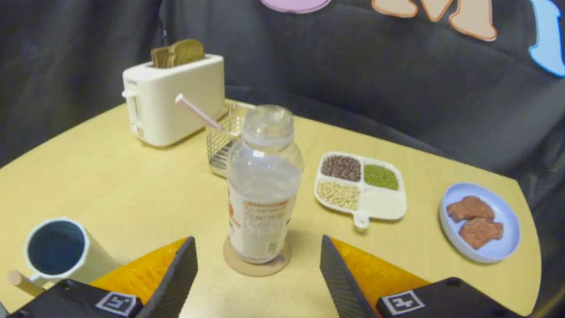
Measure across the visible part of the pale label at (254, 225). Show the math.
Actual size ≈ 5.2 cm
Endpoints: (230, 222), (286, 230)
Apparent size = √((286 - 230)² + (230 - 222)²) = 57 px
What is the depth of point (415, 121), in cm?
58.9
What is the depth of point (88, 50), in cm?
64.4
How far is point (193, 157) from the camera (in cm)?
44.3
